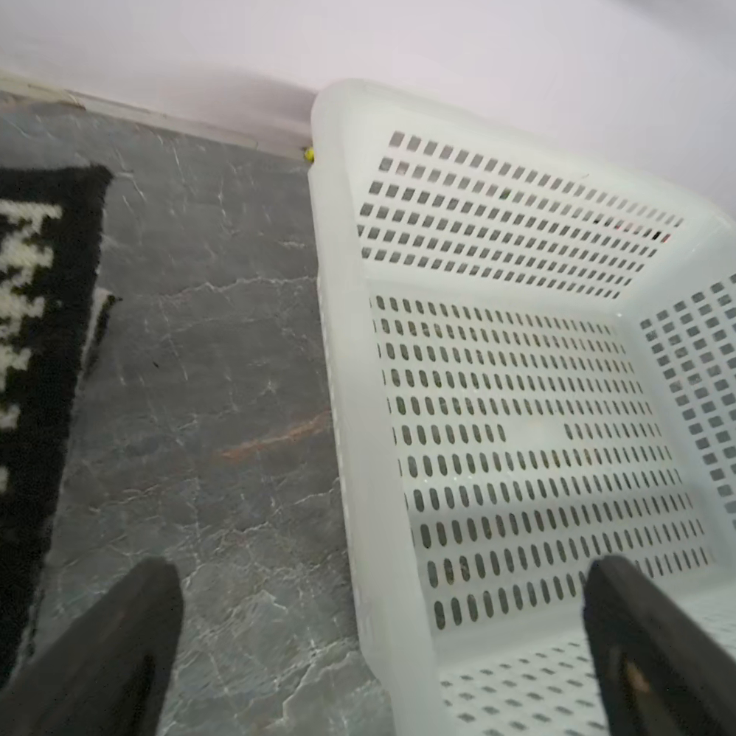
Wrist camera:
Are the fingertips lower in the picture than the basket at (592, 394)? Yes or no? Yes.
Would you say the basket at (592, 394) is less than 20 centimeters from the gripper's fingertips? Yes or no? No.
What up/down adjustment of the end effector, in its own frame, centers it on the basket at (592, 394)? Down: 12.4 centimeters.
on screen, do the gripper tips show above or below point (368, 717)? Above.
